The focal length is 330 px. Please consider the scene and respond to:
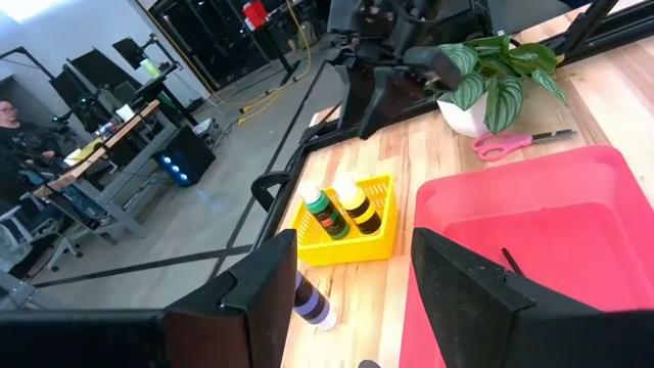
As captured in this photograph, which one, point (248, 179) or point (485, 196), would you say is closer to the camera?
point (485, 196)

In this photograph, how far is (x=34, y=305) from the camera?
239.1 centimetres

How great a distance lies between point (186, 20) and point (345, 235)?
224.36 inches

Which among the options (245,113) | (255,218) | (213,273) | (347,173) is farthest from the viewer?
(245,113)

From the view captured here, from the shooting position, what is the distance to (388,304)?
0.375 metres

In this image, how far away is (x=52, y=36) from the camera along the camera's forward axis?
4.211 m

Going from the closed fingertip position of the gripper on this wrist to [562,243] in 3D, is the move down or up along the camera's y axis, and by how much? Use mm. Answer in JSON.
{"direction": "down", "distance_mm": 37}

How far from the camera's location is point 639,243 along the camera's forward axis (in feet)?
0.895

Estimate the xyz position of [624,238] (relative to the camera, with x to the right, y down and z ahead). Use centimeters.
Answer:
(26.9, 4.7, 29.7)

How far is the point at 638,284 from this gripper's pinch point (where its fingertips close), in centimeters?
29.6

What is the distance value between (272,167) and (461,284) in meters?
2.896

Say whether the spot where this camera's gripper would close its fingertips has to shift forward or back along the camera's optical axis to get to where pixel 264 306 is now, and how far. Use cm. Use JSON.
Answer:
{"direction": "back", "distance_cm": 4.2}

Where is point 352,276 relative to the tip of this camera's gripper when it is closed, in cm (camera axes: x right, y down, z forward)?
(2.0, 9.7, 32.2)

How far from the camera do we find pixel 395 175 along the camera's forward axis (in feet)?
1.762

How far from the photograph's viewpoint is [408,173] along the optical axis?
52.6 cm

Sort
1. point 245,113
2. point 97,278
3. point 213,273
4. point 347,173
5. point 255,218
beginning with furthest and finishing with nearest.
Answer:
point 245,113
point 97,278
point 255,218
point 213,273
point 347,173

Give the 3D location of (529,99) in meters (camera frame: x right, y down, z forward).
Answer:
(0.308, -0.134, 0.503)

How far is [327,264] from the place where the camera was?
458 millimetres

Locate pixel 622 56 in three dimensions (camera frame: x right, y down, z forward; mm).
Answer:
(419, -186, 466)

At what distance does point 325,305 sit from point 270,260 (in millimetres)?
319

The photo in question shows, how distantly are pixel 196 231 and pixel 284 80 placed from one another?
2.773 metres

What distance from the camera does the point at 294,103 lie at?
150.86 inches

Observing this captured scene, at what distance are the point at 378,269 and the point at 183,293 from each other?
2.172m

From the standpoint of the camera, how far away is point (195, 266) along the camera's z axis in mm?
2395

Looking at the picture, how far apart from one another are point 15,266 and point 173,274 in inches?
113.04

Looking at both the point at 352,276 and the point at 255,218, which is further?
the point at 255,218

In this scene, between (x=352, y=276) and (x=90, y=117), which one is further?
(x=90, y=117)
